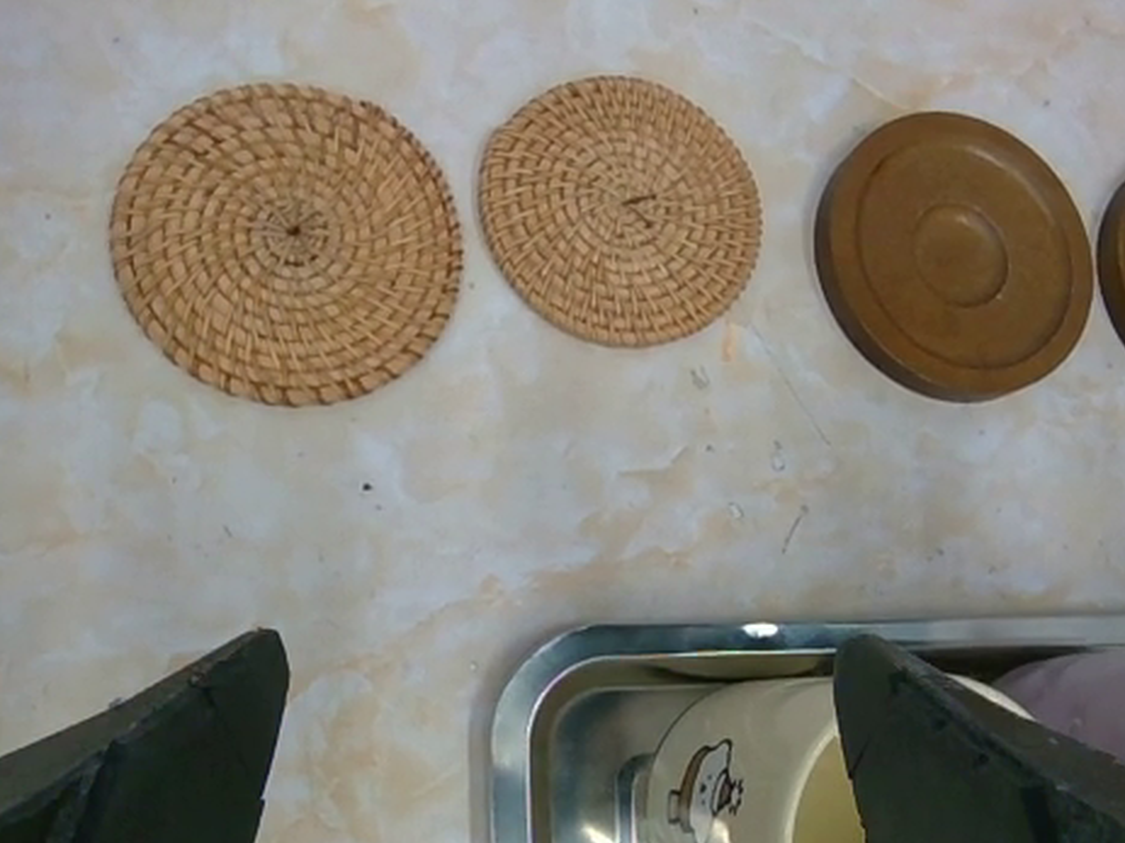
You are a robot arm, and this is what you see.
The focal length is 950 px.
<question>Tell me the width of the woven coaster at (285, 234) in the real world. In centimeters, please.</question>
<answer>approx. 10.6 cm</answer>
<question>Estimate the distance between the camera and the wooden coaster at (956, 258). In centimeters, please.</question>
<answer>approx. 34.6 cm</answer>
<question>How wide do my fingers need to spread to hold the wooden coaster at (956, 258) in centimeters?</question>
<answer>approx. 10.8 cm</answer>
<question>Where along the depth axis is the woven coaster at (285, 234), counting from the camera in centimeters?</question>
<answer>approx. 29.7 cm</answer>
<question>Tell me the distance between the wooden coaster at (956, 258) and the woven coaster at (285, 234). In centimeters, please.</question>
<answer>approx. 23.7 cm</answer>
